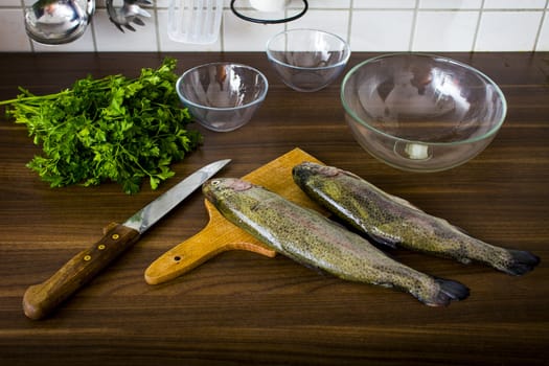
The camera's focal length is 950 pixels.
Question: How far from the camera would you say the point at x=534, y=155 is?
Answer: 1200 millimeters or so.

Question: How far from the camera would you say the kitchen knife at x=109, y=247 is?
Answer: 1017 millimeters or so.

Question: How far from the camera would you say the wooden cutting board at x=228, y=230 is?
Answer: 1052 millimeters or so.

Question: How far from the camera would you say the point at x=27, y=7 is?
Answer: 1348 millimeters or so.

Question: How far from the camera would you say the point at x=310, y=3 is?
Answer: 1376 millimeters or so.

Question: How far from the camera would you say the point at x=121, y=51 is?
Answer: 1417 millimeters or so.

